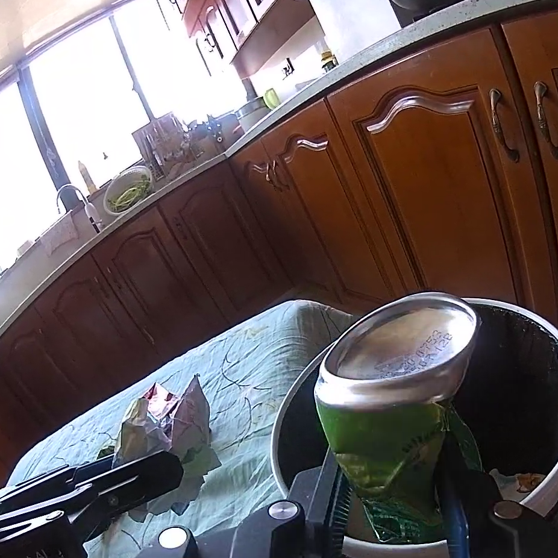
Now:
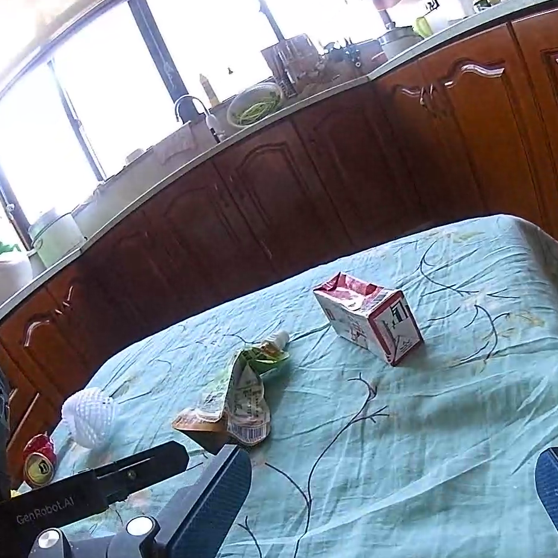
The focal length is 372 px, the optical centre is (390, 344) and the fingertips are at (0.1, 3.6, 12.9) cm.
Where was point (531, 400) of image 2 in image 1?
[256, 472]
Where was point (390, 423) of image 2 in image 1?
[184, 494]
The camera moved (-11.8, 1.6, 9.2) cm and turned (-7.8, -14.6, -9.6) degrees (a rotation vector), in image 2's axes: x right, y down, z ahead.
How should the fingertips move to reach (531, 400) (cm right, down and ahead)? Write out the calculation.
Match in image 1: (256, 472)
Lens distortion: too large to triangulate
Depth by eye: about 18.9 cm
Right of the camera: about 7.6 cm
Down from the camera: about 3.0 cm
Offset = (right, down, depth) - fingertips = (7.6, 3.0, 18.9) - (0.1, 3.6, 12.9) = (7.5, -0.6, 6.0) cm
Would closing now pinch that exact spot? no
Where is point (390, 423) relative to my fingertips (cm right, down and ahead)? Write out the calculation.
Match in image 1: (184, 494)
Lens distortion: too large to triangulate
Depth by eye: about 22.2 cm
Right of the camera = (x - centre x) * depth / focal length = (390 - 390) * 22.2 / 372 = 0.0 cm
Down from the camera = (y - centre y) * depth / focal length = (423 - 344) * 22.2 / 372 = 4.7 cm
Offset = (right, down, depth) - fingertips = (0.0, 4.7, 22.2) - (0.1, 3.6, 12.9) = (-0.1, 1.1, 9.3) cm
Would closing now pinch that exact spot? no
